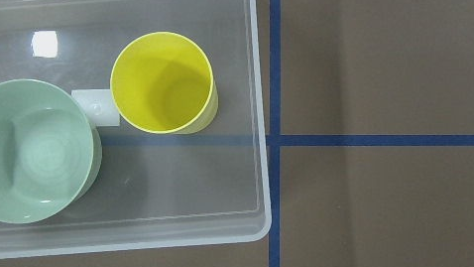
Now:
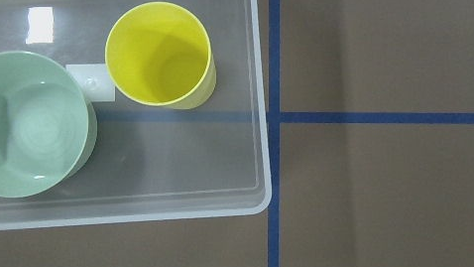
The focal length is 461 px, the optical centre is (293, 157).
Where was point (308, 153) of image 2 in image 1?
[309, 175]
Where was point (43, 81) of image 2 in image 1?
[49, 107]
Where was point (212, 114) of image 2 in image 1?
[214, 138]
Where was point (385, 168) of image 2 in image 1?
[384, 189]
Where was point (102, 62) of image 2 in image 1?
[107, 87]
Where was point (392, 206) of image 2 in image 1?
[391, 228]
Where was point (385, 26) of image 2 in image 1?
[383, 50]
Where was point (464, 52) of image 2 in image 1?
[461, 74]
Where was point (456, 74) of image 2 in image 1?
[454, 97]
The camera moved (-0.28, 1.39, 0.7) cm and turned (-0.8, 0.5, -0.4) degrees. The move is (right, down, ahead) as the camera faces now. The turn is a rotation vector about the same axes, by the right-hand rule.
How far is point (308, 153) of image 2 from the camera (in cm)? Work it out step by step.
In image 1: (309, 175)
Lens distortion: small
Without the rotation = (309, 175) rotated by (0.8, -0.5, 0.4) degrees = (305, 169)
Parallax in y = 169 - 153 = 16 px
Pixels from centre = 169 - 157 = 12 px
Depth = (focal length · move down - pixels from centre · move ahead) / parallax = (461 · 1.39 - 12 · 0.7) / 16 = (640.79 - 8.4) / 16 = 632.39 / 16 = 39.5 cm
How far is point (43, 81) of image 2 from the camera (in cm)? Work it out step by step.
In image 1: (49, 107)
Lens distortion: small
Without the rotation = (49, 107) rotated by (0.8, -0.5, 0.4) degrees = (44, 98)
Parallax in y = 98 - 81 = 17 px
Pixels from centre = 98 - 157 = -59 px
Depth = (focal length · move down - pixels from centre · move ahead) / parallax = (461 · 1.39 - (-59) · 0.7) / 17 = (640.79 - (-41.3)) / 17 = 682.09 / 17 = 40.1 cm
